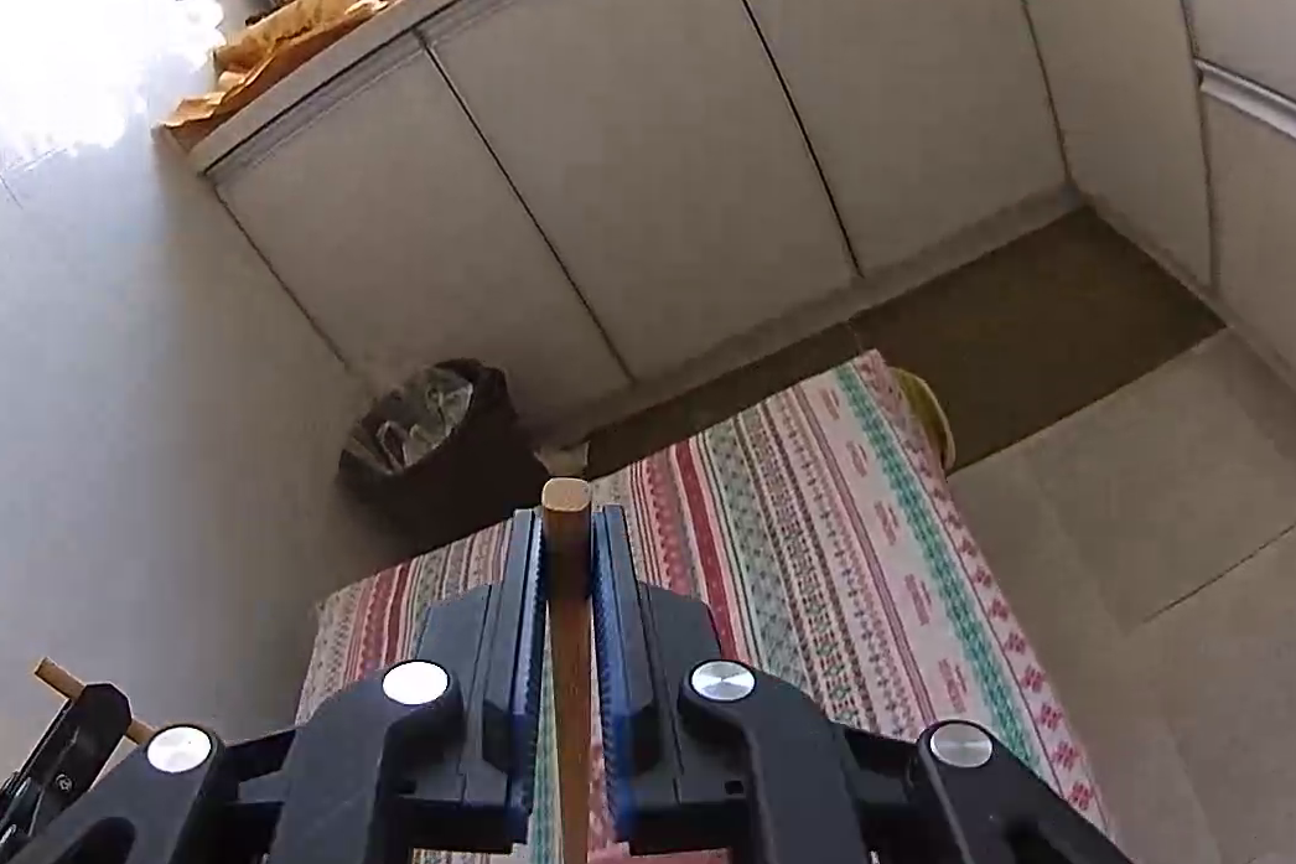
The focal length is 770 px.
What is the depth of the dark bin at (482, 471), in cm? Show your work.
Actual span ≈ 25.6 cm
Edge pixels: (353, 491), (518, 421)
Apparent span = √((518 - 353)² + (491 - 421)²) = 179 px
Distance = focal length × actual span / apparent span = 770 × 25.6 / 179 = 110.1 cm
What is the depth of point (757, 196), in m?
1.062
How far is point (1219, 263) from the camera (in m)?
0.672
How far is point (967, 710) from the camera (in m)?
0.371
